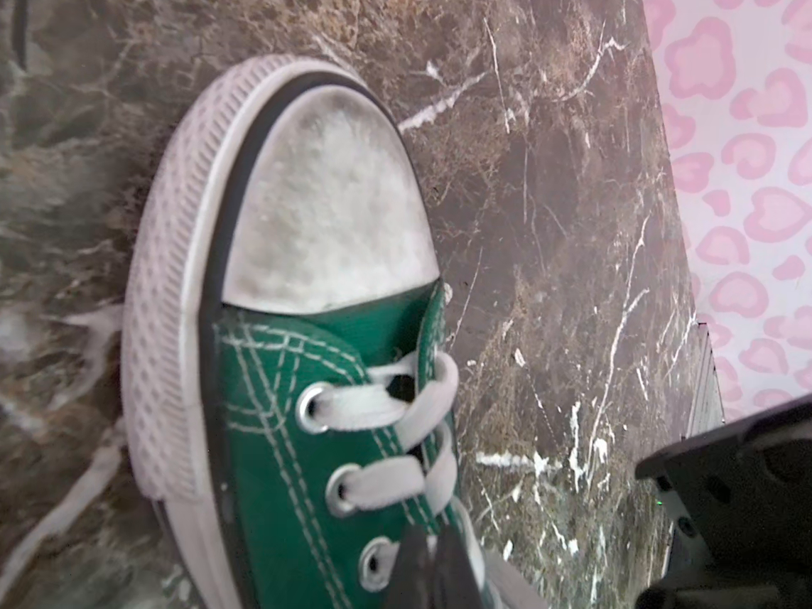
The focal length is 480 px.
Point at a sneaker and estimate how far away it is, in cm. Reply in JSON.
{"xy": [292, 376], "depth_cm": 9.5}
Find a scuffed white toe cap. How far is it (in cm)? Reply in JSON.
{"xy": [329, 236], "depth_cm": 10.5}
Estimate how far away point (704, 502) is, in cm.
13.0
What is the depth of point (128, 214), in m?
0.11
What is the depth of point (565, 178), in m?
0.32
